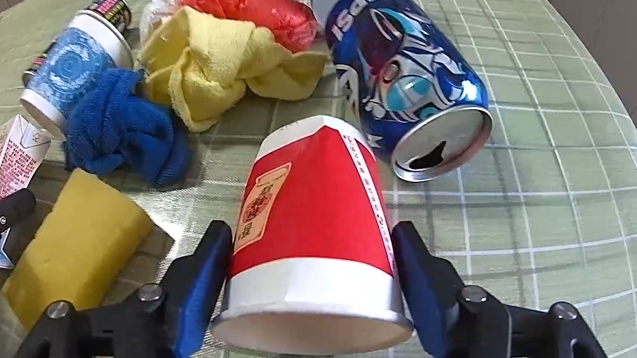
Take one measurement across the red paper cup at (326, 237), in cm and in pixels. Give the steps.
Real size ≈ 5.2 cm
Edge pixels: (230, 258), (388, 224)
Size in the image = √((388 - 230)² + (258 - 224)²) = 162 px
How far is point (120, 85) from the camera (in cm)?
17.0
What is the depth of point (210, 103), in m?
0.188
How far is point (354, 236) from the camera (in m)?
0.093
